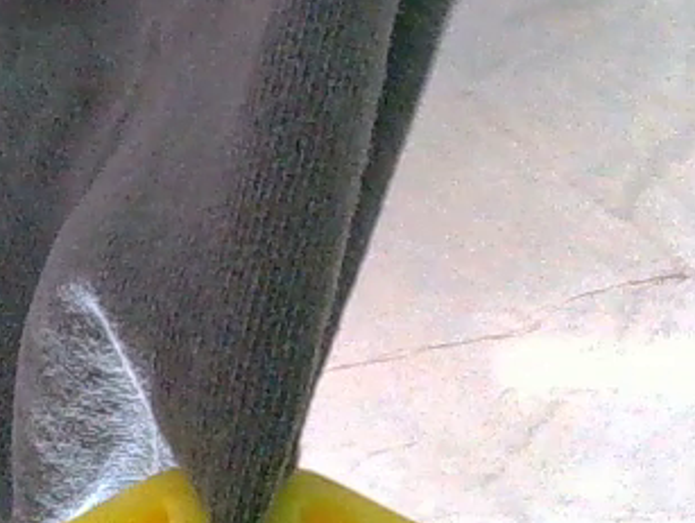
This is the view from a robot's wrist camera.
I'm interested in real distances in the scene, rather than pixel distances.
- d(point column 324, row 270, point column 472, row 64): 11.7cm
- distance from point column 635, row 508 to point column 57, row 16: 18.4cm
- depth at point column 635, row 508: 23.2cm
